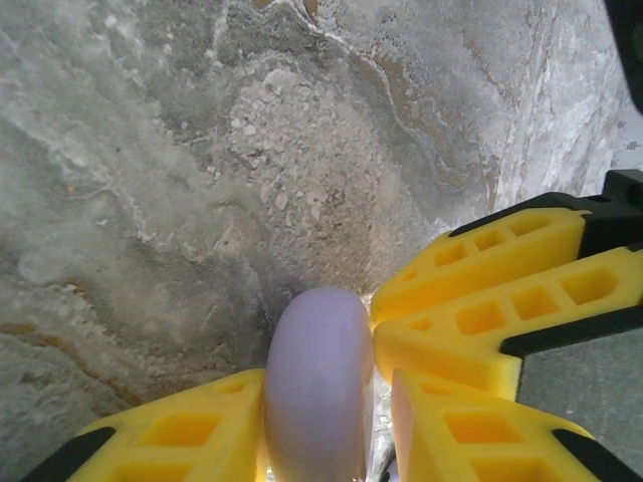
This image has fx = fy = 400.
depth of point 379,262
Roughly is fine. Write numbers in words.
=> Fourteen centimetres
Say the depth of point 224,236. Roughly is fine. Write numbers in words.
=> Nine centimetres
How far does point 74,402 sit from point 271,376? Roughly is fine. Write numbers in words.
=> Four centimetres
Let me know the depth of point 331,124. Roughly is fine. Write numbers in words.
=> Eleven centimetres
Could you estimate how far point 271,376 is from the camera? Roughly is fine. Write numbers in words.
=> Eight centimetres
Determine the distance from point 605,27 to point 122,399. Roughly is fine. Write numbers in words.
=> Forty-five centimetres
